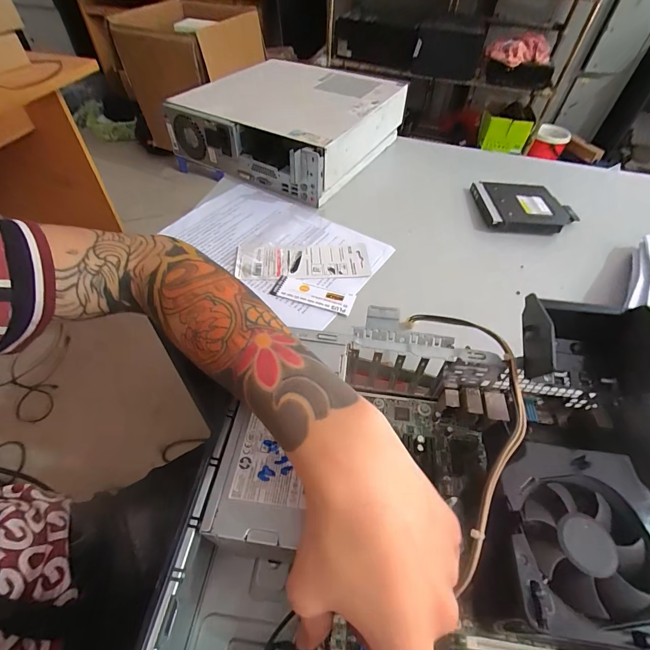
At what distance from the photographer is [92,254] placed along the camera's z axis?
24.5 centimetres

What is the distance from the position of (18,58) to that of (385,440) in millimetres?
1705

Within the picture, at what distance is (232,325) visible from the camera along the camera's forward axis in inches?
8.58

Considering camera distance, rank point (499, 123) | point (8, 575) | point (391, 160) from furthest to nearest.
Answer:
1. point (499, 123)
2. point (391, 160)
3. point (8, 575)

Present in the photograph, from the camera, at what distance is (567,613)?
198 millimetres

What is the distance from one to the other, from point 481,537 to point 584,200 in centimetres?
81.8

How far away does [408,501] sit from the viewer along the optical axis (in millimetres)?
167

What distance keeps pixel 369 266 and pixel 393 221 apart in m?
0.327

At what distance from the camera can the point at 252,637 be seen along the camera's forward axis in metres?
0.237

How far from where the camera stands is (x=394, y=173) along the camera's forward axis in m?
0.722

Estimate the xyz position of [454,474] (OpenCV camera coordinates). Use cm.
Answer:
(11.6, 13.3, 30.6)

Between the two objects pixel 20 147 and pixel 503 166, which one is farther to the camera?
pixel 20 147

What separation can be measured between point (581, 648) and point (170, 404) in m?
1.291

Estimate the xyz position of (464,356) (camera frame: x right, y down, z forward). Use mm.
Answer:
(112, 25, 276)

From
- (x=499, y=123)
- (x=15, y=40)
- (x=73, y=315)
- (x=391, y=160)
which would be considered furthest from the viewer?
(x=499, y=123)

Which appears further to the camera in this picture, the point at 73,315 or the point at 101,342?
the point at 101,342

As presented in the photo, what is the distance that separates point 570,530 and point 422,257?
41.9 cm

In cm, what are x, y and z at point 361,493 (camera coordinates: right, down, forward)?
(1.7, 7.9, 16.0)

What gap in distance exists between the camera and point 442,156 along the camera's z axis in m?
0.739

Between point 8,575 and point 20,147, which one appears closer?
point 8,575

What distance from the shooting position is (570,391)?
0.313 meters

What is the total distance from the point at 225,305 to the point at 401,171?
63.5cm

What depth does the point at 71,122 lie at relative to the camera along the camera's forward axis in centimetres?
128.8
